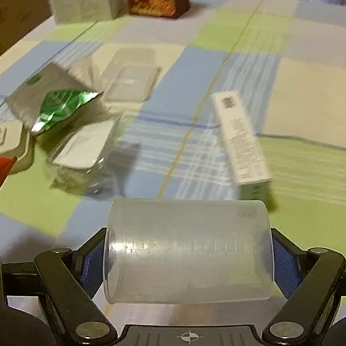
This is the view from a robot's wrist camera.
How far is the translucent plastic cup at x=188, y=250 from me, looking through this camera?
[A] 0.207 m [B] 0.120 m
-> [B] 0.120 m
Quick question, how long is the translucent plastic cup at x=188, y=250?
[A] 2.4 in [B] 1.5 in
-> [A] 2.4 in
